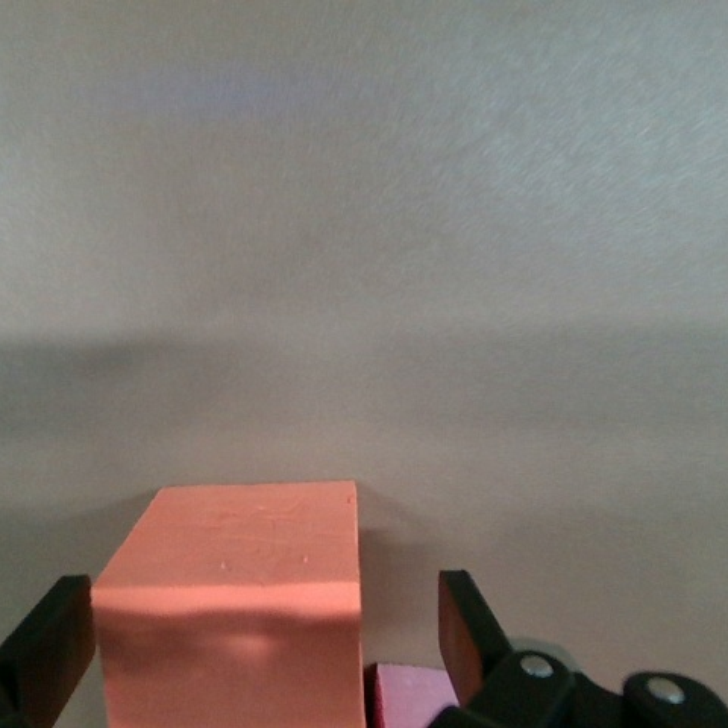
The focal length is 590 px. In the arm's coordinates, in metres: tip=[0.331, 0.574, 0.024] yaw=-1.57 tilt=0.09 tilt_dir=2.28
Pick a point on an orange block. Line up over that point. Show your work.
Orange block: pixel (231, 599)
Where the gripper would land: (268, 580)
Offset right in the image ≈ -0.003 m
Offset up in the image ≈ 0.016 m, ignoring height (the point only appears below the landing spot because of the viewpoint)
Image right, in the arm's axes = (cos(yaw), sin(yaw)) = (cos(-1.57), sin(-1.57)) = (0.001, -1.000)
Image up, in the arm's axes = (-sin(yaw), cos(yaw)) = (1.000, 0.001)
Move = offset right · image right + offset up · image up = -0.003 · (0.001, -1.000) + 0.016 · (1.000, 0.001) = (0.016, 0.003) m
Target = tip + move = (0.331, 0.574) + (0.016, 0.003) = (0.347, 0.577) m
Length of the move = √(0.016² + 0.003²) = 0.016 m
Lined up to begin with (within 0.02 m)? 0.016 < 0.02, so yes
